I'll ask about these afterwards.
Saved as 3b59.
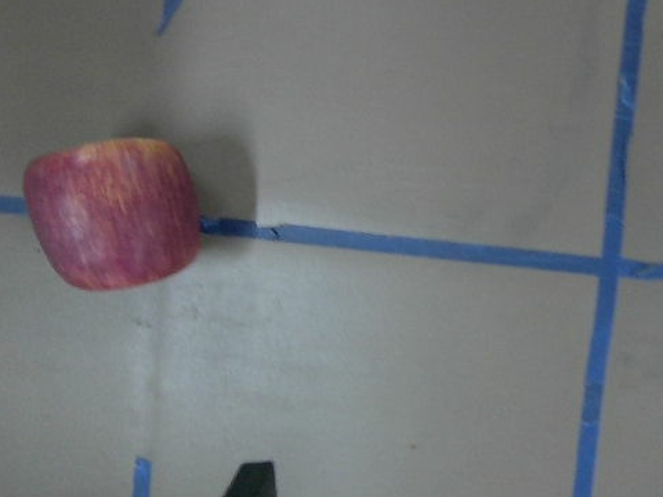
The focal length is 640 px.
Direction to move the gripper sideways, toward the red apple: left.
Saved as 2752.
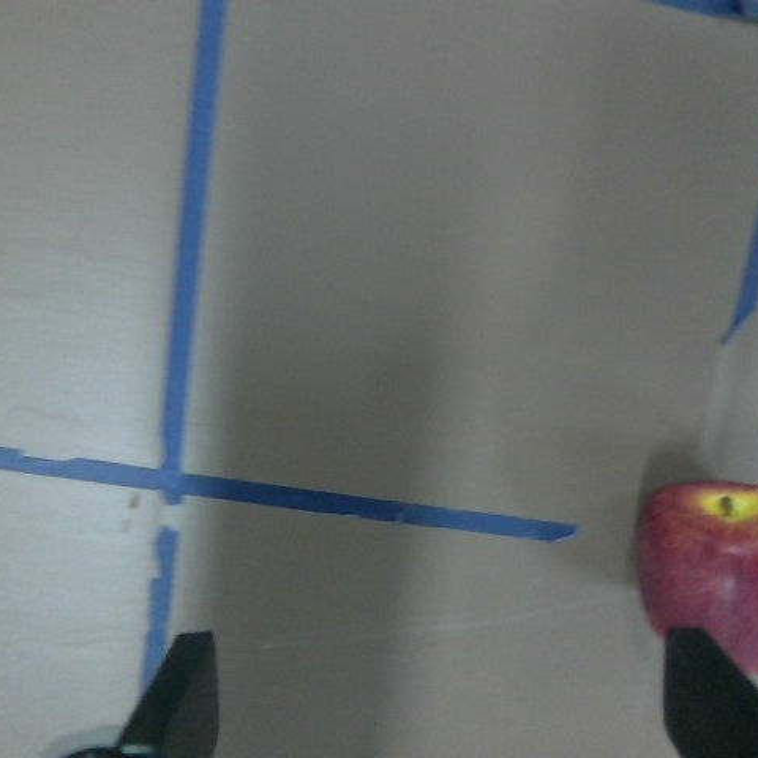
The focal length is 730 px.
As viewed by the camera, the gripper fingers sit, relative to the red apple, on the left.
